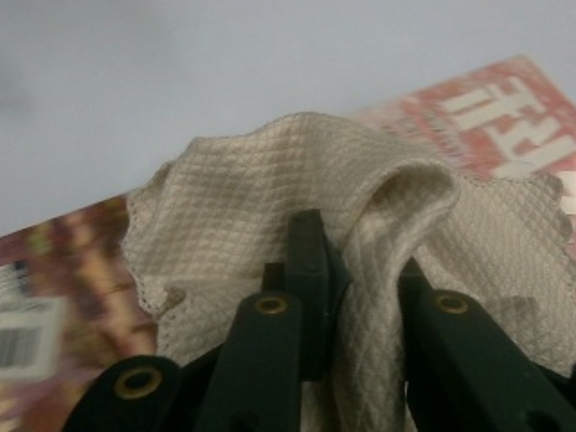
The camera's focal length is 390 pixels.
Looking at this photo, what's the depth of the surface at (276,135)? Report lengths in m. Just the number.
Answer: 0.098
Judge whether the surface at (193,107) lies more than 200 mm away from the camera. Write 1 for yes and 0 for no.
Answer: 0
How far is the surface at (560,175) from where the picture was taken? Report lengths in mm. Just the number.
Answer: 137
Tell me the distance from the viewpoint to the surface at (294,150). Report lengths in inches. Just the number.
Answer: 3.9
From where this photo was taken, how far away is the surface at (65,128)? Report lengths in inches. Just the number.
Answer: 5.2
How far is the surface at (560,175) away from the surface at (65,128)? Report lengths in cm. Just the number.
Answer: 17.3
